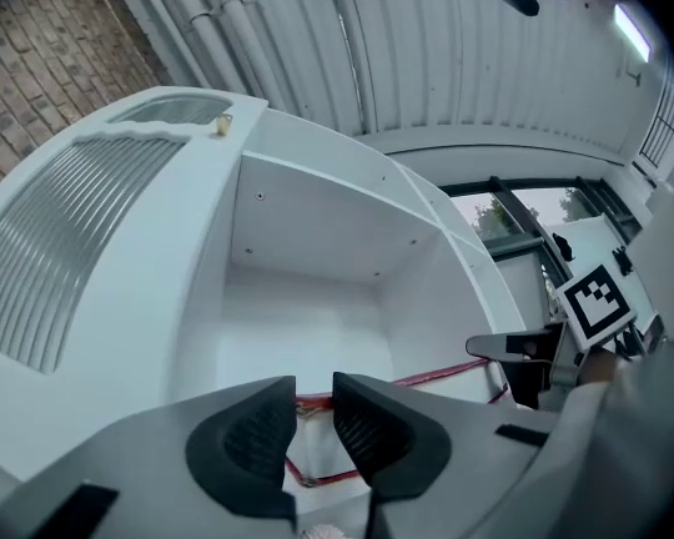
Question: Estimate the true distance between the spot at (365, 363) and the spot at (225, 377).
Answer: 29.5 centimetres

Question: Give the depth of the spot at (365, 363) relative to the camera.
Answer: 40.2 centimetres

Question: How far does the spot at (392, 117) lie from the point of view of this shot?
Answer: 133.5 centimetres

Question: How far away does the spot at (225, 377) sit from the point where this was shot?
Answer: 25.7 centimetres

